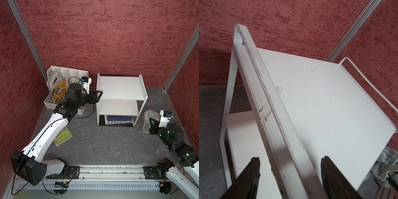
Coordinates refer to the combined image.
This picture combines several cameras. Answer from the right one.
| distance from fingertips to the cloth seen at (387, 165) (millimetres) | 345 |
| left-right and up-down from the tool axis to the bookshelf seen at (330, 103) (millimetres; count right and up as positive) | (+62, +6) |
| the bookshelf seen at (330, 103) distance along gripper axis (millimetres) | 86 |
